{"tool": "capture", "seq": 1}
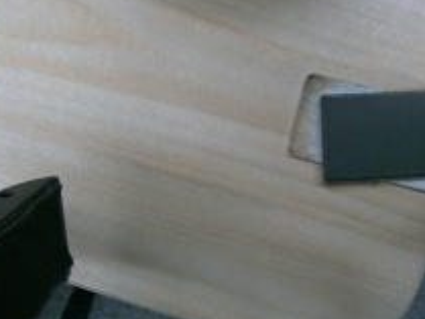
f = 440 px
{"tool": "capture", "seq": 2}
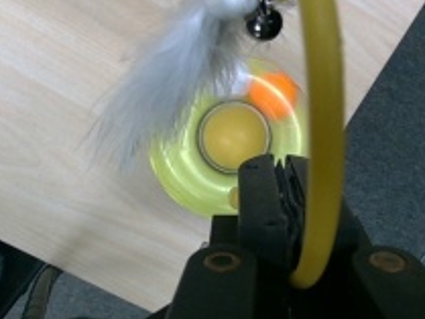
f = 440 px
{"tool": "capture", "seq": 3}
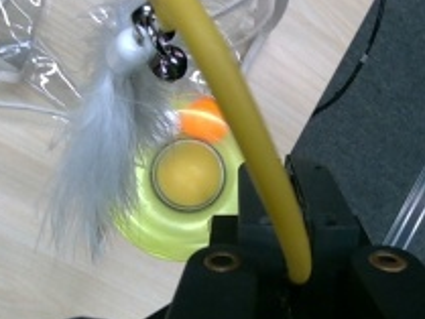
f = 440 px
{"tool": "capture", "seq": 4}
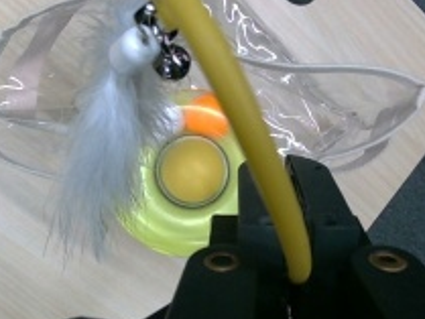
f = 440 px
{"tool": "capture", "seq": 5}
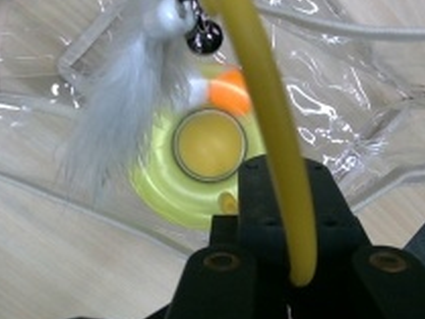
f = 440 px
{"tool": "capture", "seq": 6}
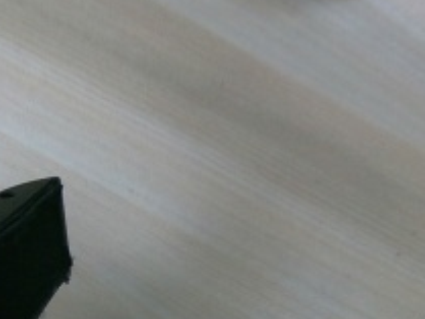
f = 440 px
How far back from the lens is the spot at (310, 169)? The camera depth at the spot at (310, 169) is 19.0 cm.
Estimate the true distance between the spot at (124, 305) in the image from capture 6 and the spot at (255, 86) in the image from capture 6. A straight line from the spot at (124, 305) in the image from capture 6 to the spot at (255, 86) in the image from capture 6 would be 11.3 cm long.
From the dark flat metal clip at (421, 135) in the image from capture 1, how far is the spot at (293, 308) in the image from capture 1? Taking depth into account, the dark flat metal clip at (421, 135) in the image from capture 1 and the spot at (293, 308) in the image from capture 1 are 5.2 cm apart.
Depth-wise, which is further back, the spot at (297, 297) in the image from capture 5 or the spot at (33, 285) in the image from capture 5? Of the spot at (297, 297) in the image from capture 5 and the spot at (33, 285) in the image from capture 5, the camera is farther from the spot at (33, 285) in the image from capture 5.
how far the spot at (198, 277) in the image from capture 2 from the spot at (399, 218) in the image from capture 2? The spot at (198, 277) in the image from capture 2 and the spot at (399, 218) in the image from capture 2 are 105.7 cm apart.
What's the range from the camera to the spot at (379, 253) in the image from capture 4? The camera sees the spot at (379, 253) in the image from capture 4 at a depth of 7.3 cm.
